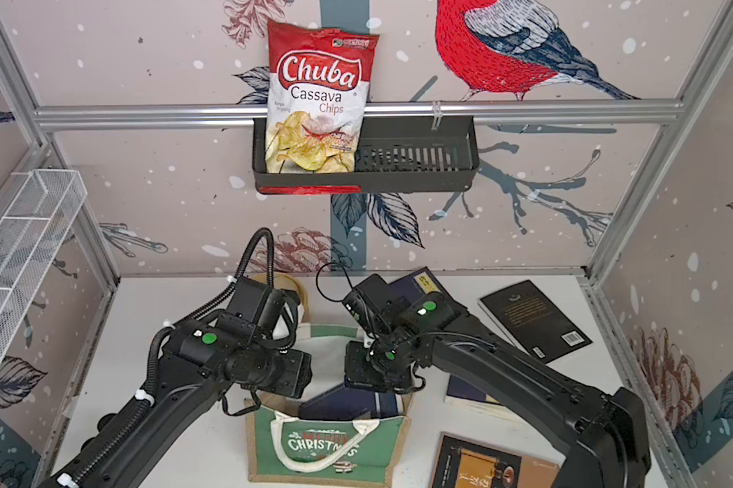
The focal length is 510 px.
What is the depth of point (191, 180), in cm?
108.7
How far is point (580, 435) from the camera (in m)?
0.480
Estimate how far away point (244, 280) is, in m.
0.619
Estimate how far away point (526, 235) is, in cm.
120.8
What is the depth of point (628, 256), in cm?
118.1
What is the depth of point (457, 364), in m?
0.580
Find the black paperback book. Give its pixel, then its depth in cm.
(523, 304), 115.0 cm
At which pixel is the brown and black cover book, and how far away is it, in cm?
(489, 487), 87.8 cm
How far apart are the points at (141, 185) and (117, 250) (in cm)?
21.1
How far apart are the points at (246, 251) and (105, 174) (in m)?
0.611
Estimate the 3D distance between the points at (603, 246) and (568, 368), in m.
0.346
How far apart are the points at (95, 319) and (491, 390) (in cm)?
95.3
